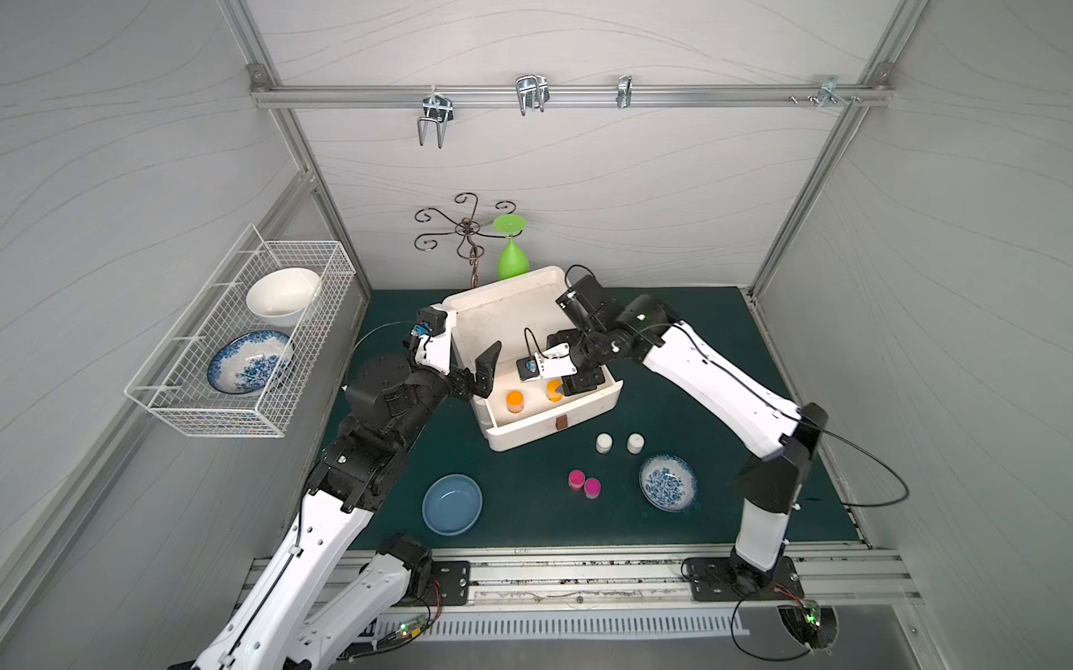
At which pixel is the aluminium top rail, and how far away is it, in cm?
(876, 94), 80.3 cm
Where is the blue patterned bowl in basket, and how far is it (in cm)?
(242, 364), 65.5 cm
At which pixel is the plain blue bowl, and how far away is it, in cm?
(454, 502), 80.6 cm
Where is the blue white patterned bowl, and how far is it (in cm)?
(669, 484), 86.0 cm
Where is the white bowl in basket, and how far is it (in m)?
(278, 296), 0.734 m
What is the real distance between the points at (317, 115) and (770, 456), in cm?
104.7
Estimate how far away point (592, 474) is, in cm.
86.3
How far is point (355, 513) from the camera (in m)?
0.438
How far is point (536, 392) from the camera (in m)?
0.821
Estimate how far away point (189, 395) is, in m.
0.604
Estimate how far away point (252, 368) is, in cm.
66.2
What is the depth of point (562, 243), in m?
1.146
